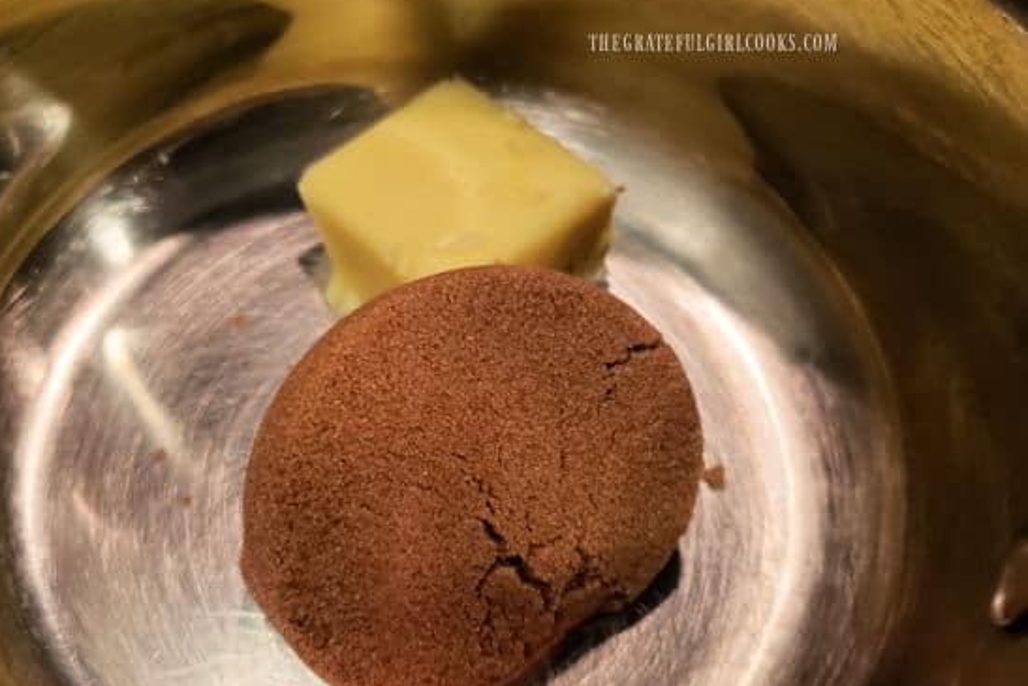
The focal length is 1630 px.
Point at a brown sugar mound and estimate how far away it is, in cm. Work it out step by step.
Pixel: (465, 482)
Edges: (280, 632), (656, 331)
Apparent size = √((656 − 280)² + (632 − 331)²) = 482 px
Physical size ≈ 6.5 cm
Depth = focal length × physical size ÷ apparent size = 1630 × 6.5 ÷ 482 = 22.0 cm
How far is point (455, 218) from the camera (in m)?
0.25
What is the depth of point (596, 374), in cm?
22.1
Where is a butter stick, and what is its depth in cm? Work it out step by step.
Pixel: (453, 198)
Edges: (307, 205), (611, 187)
Apparent size = √((611 − 307)² + (205 − 187)²) = 305 px
Physical size ≈ 4.7 cm
Depth = focal length × physical size ÷ apparent size = 1630 × 4.7 ÷ 305 = 25.1 cm
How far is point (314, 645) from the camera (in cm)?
22.3
